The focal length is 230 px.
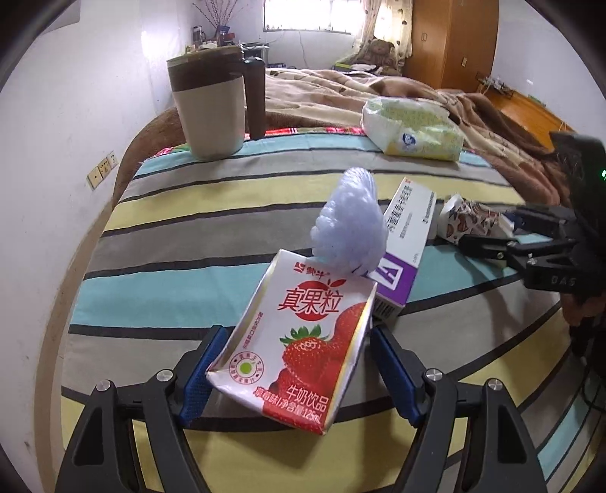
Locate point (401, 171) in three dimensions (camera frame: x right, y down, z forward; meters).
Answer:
(0.112, -0.104, 0.227)

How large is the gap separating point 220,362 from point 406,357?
0.243 feet

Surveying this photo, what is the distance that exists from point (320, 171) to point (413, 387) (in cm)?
20.4

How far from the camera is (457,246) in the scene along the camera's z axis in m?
0.163

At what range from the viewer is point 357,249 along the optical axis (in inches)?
3.75

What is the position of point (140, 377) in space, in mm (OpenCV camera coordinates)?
(-92, 64, 99)

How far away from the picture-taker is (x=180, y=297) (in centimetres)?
13.2

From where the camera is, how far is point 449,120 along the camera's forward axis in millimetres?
243

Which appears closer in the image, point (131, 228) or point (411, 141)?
point (131, 228)

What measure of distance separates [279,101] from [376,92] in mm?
466

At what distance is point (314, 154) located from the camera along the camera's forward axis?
0.784 feet

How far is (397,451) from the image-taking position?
81 mm

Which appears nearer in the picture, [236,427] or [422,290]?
[236,427]

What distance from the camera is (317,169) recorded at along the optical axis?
22.0cm

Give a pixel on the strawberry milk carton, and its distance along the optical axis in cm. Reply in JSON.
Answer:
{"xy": [299, 341], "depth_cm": 8.4}

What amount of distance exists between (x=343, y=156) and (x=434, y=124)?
0.156 meters

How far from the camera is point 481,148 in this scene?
1.604 feet

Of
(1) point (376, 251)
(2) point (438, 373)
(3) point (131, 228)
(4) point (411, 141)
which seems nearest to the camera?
(2) point (438, 373)
